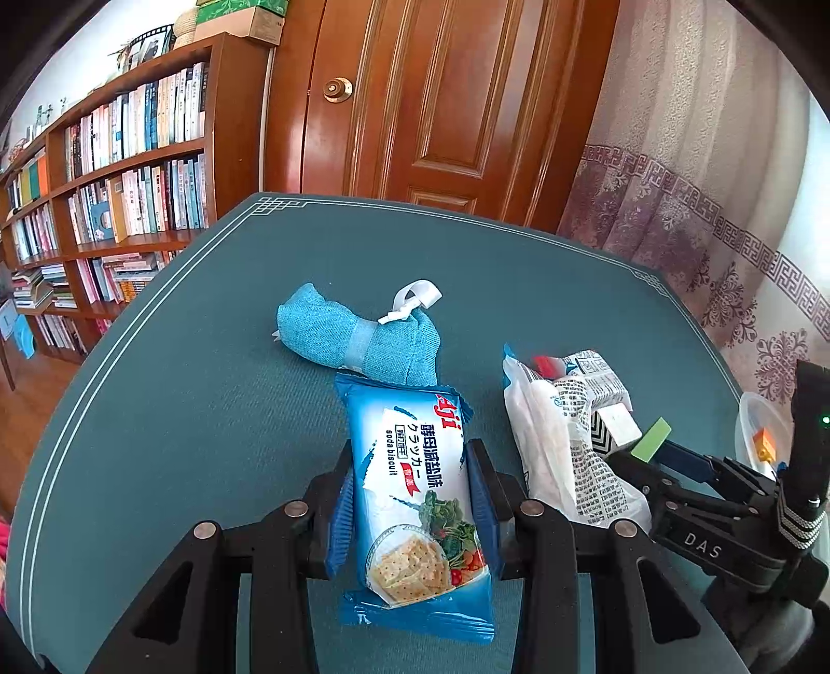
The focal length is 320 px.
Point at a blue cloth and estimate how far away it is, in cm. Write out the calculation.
Pixel: (399, 352)
Opposite edges: (276, 316), (436, 353)
Size in the image = √((436 - 276)² + (353 - 316)²) = 164 px
Real size ≈ 9.8 cm
Distance from the camera = focal length × real size / size in the image = 320 × 9.8 / 164 = 19.1 cm
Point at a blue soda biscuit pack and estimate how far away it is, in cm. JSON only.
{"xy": [422, 567], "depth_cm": 8.5}
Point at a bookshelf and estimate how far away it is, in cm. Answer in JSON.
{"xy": [229, 143], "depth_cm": 49.5}
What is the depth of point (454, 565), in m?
0.09
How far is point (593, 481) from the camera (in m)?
0.14
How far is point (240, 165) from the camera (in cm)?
58.0
